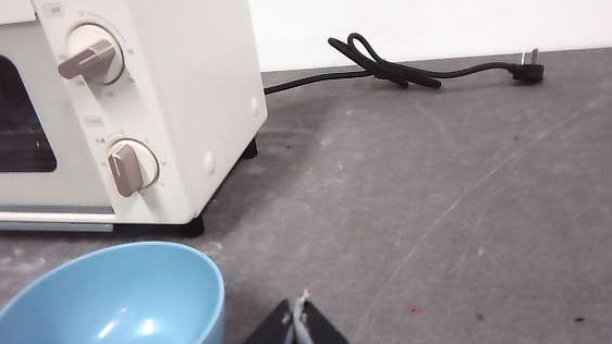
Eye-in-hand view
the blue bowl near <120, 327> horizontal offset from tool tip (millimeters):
left: 107
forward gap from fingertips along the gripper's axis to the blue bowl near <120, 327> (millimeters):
144
